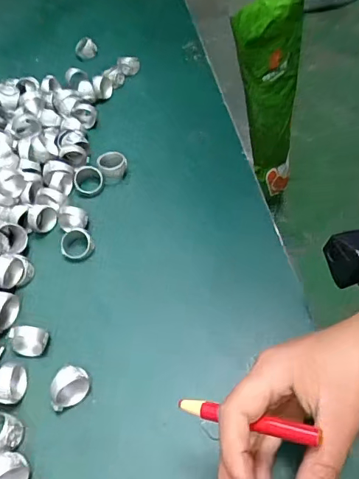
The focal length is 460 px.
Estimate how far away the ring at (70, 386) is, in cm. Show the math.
Endpoints: (70, 365), (70, 408)
Actual span ≈ 2.9 cm
Span in the image = 408 − 365 = 43 px
Distance = focal length × actual span ÷ span in the image = 460 × 2.9 ÷ 43 = 31.0 cm
